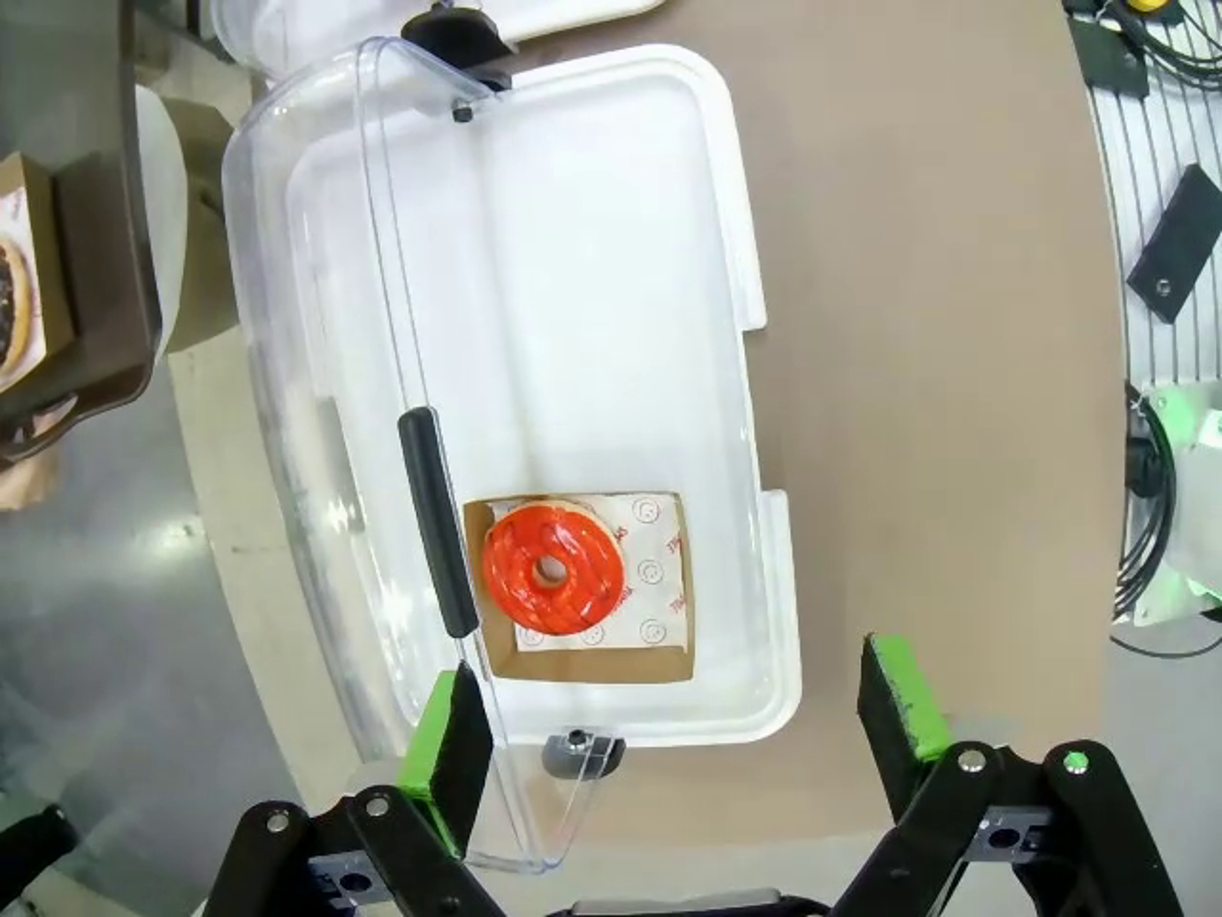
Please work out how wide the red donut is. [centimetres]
The red donut: about 9.2 cm.

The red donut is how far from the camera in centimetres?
It's 44.5 cm away.

